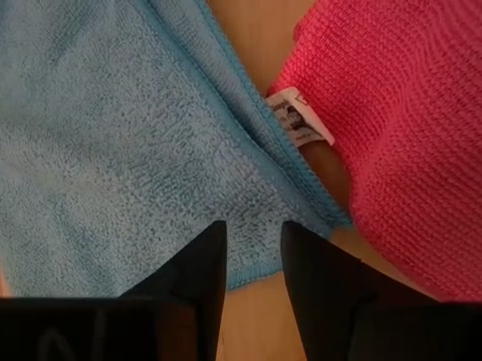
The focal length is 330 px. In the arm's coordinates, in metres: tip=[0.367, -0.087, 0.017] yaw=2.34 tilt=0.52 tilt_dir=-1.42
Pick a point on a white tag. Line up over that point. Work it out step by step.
White tag: pixel (301, 118)
Spot straight below the gripper: (281, 226)
Gap right in the picture ≈ 0.009 m
Gap up in the picture ≈ 0.043 m
Picture right, in the arm's axes = (cos(yaw), sin(yaw)) = (cos(2.34), sin(2.34)) = (-0.696, 0.718)
Picture up, in the arm's axes = (-sin(yaw), cos(yaw)) = (-0.718, -0.696)
Move = gap right × picture right + gap up × picture up = 0.009 × (-0.696, 0.718) + 0.043 × (-0.718, -0.696) = (-0.037, -0.023) m
New position = tip + move = (0.367, -0.087) + (-0.037, -0.023) = (0.330, -0.110) m
Length of the move = √((-0.037)² + (-0.023)²) = 0.044 m
Lined up already (within 0.02 m)? 0.044 ≥ 0.02, so no
